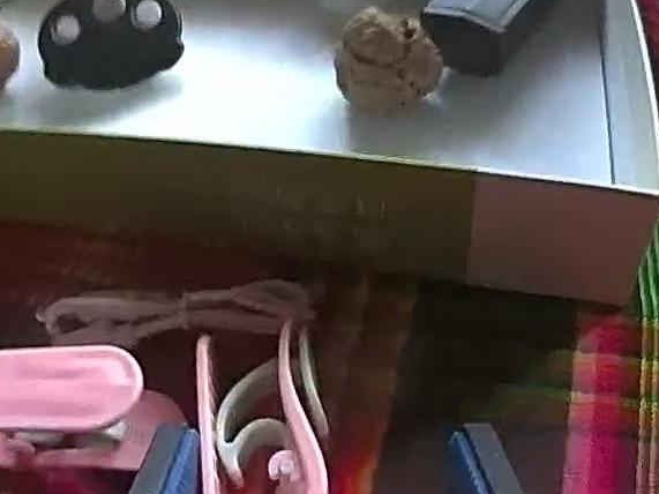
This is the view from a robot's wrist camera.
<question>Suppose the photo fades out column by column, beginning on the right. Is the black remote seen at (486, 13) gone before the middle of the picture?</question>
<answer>yes</answer>
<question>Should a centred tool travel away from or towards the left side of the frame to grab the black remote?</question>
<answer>away from</answer>
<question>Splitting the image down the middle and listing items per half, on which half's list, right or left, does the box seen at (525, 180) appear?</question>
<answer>right</answer>
